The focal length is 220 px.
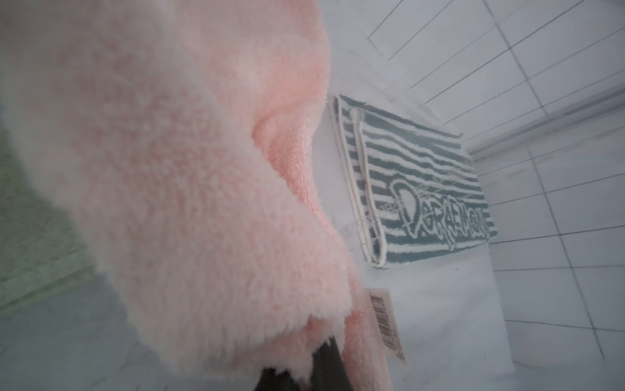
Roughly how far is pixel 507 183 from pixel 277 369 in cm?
61.4

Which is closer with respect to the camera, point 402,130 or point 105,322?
point 105,322

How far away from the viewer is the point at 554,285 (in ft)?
1.176

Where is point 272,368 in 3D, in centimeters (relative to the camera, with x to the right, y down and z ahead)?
(-1.0, 4.6, 6.3)

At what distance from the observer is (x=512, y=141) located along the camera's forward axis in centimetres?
49.0

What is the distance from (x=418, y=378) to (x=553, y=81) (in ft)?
1.696

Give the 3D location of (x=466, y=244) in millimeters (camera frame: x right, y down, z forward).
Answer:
(239, 68, 325)

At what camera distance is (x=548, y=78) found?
385mm

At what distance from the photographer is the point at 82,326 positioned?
0.315 ft

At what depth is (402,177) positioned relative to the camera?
10.70 inches

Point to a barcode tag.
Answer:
(385, 321)

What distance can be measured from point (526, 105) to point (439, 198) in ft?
1.028

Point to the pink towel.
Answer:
(169, 169)

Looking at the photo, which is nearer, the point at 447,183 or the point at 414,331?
the point at 414,331

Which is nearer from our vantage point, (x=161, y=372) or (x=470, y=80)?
(x=161, y=372)

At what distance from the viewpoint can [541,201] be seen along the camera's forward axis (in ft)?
1.374

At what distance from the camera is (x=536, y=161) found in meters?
0.451

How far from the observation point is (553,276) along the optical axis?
0.364 m
